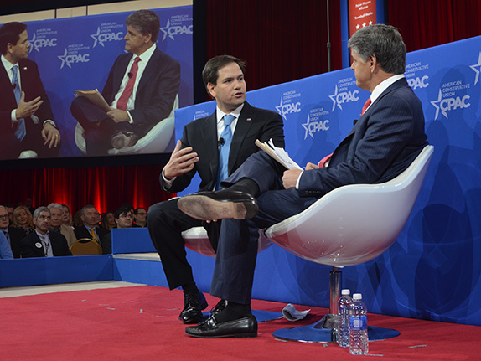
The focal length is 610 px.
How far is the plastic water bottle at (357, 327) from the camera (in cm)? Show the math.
Endpoints: (357, 293), (359, 355)
Real span: about 18.1 cm
Span in pixels = sqrt((359 - 357)^2 + (355 - 293)^2) = 62 px
Distance = focal length * real span / span in pixels = 610 * 18.1 / 62 = 178.1 cm
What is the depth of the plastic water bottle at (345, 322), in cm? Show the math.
Endpoints: (345, 289), (342, 347)
Real span: about 18.8 cm
Span in pixels = sqrt((345 - 342)^2 + (347 - 289)^2) = 58 px
Distance = focal length * real span / span in pixels = 610 * 18.8 / 58 = 197.7 cm
